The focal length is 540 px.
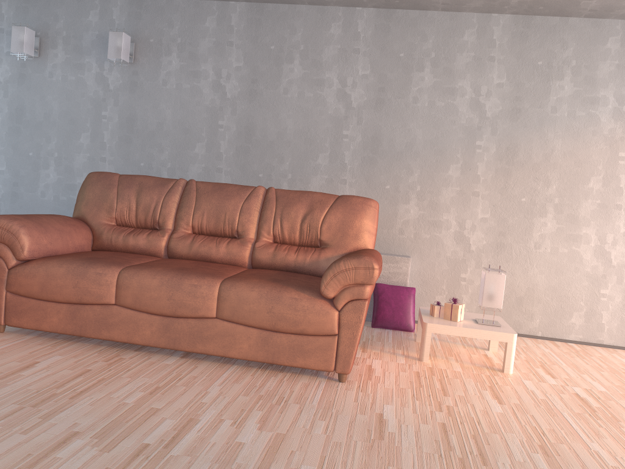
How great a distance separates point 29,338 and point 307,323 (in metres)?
1.55

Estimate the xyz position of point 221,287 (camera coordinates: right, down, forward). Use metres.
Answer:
(-0.47, 0.27, 2.80)

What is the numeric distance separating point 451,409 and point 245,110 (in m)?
2.96

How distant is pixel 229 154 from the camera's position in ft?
14.9

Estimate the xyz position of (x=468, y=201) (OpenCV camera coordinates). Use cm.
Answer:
(123, -26, 427)

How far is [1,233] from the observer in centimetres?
294

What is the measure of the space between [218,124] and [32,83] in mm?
1751

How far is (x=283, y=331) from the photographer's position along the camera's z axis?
2743 mm

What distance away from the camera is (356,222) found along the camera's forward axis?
3394 mm

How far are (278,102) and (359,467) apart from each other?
3.23 metres

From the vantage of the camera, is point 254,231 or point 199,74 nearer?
point 254,231

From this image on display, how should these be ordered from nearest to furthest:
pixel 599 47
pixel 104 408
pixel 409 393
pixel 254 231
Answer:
pixel 104 408 < pixel 409 393 < pixel 254 231 < pixel 599 47

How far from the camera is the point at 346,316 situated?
8.84 ft

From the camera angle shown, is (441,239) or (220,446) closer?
(220,446)

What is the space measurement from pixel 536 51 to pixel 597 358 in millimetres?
2309

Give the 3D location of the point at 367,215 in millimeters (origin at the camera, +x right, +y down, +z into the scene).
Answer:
(346, -118, 3426)

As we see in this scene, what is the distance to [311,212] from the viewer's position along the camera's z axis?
344cm

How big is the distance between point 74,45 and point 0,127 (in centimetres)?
100

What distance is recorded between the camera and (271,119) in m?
4.47

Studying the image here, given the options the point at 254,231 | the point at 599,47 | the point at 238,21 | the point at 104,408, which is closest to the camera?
the point at 104,408

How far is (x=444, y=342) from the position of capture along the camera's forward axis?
381 centimetres

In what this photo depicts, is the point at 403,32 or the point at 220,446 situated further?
the point at 403,32

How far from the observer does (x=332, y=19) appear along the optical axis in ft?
14.3
